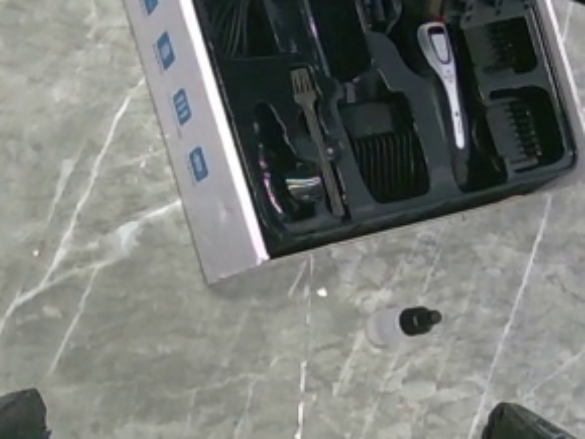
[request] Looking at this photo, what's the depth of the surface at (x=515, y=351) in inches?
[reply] 21.0
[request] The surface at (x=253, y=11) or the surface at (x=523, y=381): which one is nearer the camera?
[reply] surface at (x=253, y=11)
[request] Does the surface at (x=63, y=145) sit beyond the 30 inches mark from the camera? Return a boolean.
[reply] false
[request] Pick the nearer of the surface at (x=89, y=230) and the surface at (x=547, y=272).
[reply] surface at (x=89, y=230)
